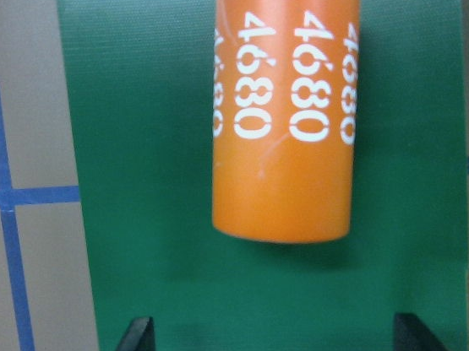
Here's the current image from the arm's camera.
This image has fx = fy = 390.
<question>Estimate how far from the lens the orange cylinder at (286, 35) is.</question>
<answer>Roughly 11.0 cm from the viewpoint.</answer>
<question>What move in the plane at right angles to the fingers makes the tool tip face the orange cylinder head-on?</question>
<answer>0.1 cm to the right and 10.4 cm up should do it.</answer>
